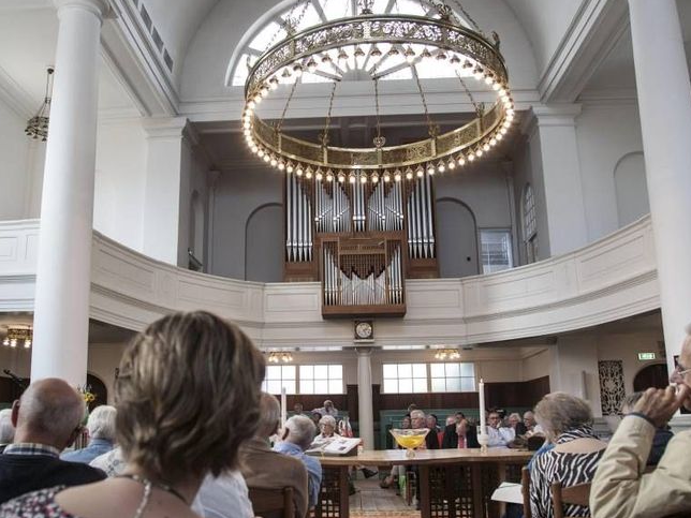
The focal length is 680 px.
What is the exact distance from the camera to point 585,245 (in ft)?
35.6

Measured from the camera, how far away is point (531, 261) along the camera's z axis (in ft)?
45.3

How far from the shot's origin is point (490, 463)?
6.42 meters

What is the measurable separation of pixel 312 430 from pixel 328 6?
10.5m

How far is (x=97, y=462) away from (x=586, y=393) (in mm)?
10252

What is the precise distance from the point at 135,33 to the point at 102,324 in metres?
4.31

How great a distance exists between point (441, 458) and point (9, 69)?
32.0ft

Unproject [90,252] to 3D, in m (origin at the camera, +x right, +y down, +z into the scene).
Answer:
(-3.02, -0.08, 7.94)

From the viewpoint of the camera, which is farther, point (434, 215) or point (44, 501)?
point (434, 215)

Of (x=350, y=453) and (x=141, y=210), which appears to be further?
(x=141, y=210)

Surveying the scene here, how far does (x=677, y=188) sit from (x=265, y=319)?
705 centimetres

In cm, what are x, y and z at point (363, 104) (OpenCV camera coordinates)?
(31, -282, 1264)

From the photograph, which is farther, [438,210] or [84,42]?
[438,210]

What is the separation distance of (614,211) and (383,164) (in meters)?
6.19

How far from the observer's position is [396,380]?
14.9 metres

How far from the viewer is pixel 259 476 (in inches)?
129

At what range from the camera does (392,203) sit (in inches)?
537

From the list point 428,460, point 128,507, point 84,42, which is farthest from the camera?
point 84,42

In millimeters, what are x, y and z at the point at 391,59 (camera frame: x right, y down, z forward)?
(835, -3713, 12943)

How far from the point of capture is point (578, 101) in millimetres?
12497

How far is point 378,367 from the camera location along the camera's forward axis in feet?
49.1

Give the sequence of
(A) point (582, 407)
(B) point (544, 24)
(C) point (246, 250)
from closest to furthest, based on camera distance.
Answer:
(A) point (582, 407) < (B) point (544, 24) < (C) point (246, 250)

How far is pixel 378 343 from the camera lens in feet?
39.7
